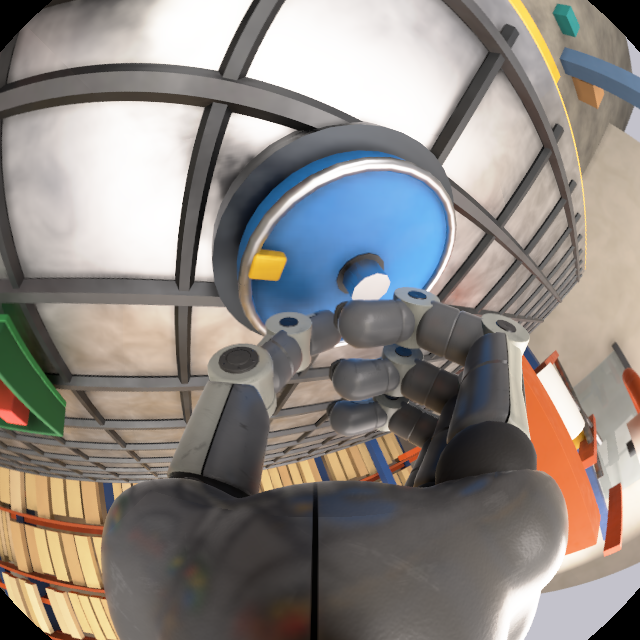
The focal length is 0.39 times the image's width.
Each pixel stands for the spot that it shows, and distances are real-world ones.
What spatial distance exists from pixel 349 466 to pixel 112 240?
2.888m

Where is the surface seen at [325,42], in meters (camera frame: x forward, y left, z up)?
(0.070, -0.003, 0.139)

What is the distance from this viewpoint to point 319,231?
0.424 ft

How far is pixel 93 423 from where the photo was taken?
237 mm

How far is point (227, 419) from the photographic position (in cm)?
7.4

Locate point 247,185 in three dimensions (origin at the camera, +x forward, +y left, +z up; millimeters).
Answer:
(109, 36, 67)

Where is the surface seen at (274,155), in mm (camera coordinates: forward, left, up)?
(102, 22, 79)

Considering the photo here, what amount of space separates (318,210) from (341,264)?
4.3 cm

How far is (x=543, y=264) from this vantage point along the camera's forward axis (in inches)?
13.81

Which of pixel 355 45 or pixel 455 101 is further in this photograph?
pixel 455 101

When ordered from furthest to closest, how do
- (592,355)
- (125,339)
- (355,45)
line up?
(592,355)
(125,339)
(355,45)

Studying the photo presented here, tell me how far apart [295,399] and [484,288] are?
1.150ft

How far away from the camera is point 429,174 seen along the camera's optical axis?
114 millimetres

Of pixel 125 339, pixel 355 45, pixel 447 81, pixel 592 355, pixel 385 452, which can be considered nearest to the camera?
pixel 355 45

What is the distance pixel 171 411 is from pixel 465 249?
42.6 cm

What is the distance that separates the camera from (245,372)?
3.78 inches

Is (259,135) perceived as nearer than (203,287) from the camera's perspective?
Yes

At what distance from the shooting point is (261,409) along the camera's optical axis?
8.8 centimetres

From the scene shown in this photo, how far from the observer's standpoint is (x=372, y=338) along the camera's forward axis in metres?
0.094

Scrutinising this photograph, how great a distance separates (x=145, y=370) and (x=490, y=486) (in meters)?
0.277

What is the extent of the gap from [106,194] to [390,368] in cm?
17.7

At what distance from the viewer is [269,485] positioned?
76.69 inches

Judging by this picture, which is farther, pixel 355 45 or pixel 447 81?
pixel 447 81
